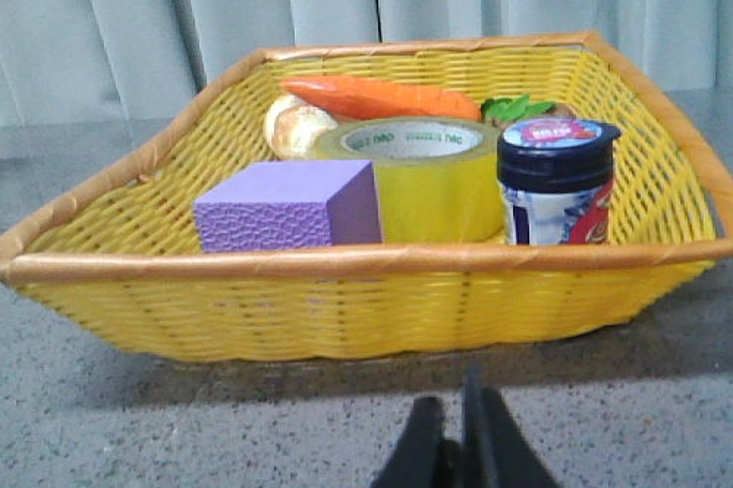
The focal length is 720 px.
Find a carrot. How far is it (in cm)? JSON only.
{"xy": [351, 95], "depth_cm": 50.0}
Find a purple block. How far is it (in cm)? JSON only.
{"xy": [279, 202], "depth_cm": 28.8}
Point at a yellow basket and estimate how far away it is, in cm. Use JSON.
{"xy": [393, 304], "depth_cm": 26.5}
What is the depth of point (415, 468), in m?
0.088
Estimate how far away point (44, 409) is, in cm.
29.2
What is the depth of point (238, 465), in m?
0.252
